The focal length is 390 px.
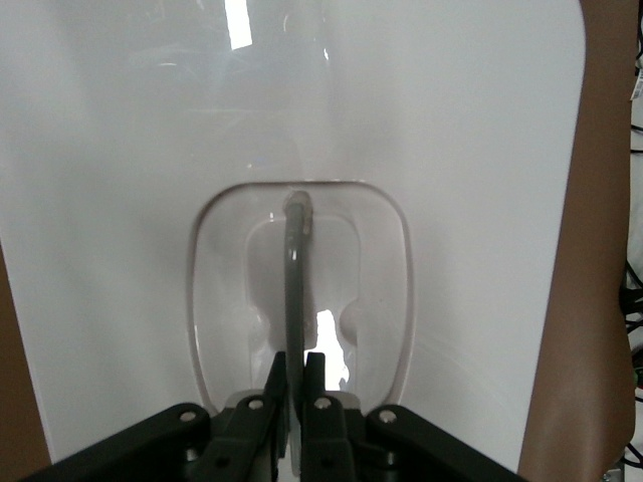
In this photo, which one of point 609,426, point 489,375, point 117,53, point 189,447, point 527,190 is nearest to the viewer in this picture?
point 189,447

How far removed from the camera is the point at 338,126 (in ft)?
0.555

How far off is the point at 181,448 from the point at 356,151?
0.130 meters

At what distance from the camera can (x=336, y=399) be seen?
123mm

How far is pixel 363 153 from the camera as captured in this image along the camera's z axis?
0.173m

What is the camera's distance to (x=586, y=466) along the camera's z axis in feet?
1.697

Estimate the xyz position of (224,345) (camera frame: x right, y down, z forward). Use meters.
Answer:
(-0.048, 0.048, 0.186)

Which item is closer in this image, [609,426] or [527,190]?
[527,190]

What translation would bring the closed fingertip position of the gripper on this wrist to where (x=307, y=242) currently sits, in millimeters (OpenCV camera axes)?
(3, -63, 13)

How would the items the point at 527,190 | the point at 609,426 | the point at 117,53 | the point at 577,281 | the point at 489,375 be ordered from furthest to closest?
the point at 609,426, the point at 577,281, the point at 489,375, the point at 527,190, the point at 117,53

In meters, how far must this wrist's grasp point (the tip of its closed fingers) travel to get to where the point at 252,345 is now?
0.035

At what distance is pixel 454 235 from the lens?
18.3 cm

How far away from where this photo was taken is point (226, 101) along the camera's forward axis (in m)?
0.168

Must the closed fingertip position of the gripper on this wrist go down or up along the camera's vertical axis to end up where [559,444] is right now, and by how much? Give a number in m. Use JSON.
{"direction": "down", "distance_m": 0.200}

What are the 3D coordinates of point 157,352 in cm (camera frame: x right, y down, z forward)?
(-8.2, 5.3, 18.9)

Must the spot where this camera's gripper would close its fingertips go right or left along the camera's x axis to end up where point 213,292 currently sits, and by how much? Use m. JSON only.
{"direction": "left", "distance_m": 0.042}

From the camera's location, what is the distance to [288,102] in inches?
6.59

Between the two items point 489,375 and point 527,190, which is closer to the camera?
point 527,190

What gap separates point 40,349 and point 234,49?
16.1 centimetres

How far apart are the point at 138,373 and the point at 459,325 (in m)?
0.161

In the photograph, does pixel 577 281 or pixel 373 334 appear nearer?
pixel 373 334

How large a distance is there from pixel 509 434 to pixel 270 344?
0.141 m

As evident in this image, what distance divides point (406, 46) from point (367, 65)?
1.7cm

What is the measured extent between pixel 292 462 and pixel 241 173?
119 mm

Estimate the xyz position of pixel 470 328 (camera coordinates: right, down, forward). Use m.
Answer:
(0.073, 0.042, 0.194)

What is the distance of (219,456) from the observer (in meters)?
0.088

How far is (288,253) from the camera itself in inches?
5.72
